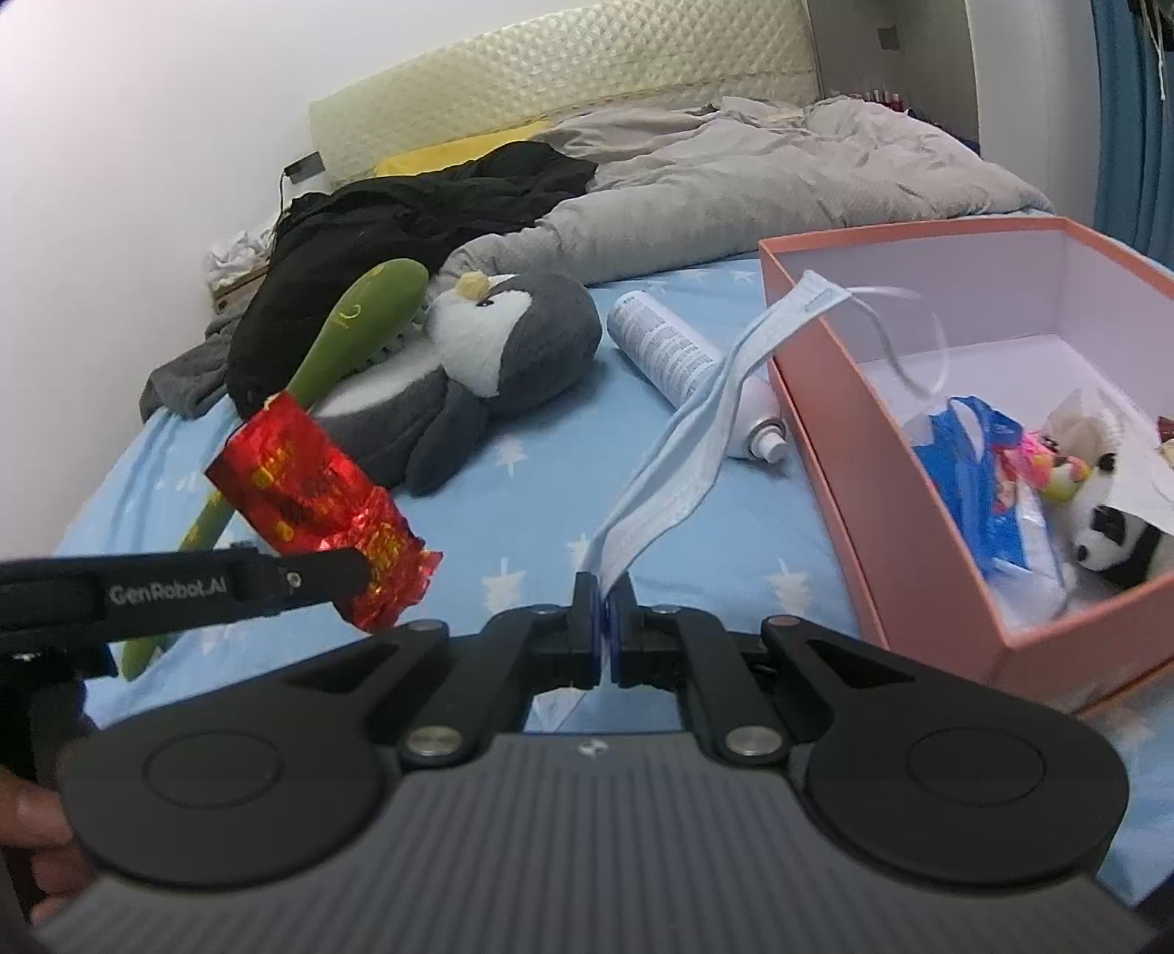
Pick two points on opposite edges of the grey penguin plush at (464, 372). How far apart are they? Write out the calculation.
Real span ≈ 10.2 cm
Edge pixels: (424, 319), (499, 417)
Span in the image = sqrt((499 - 424)^2 + (417 - 319)^2) = 123 px
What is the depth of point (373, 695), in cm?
6.3
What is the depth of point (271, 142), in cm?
156.3
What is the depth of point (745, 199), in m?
0.571
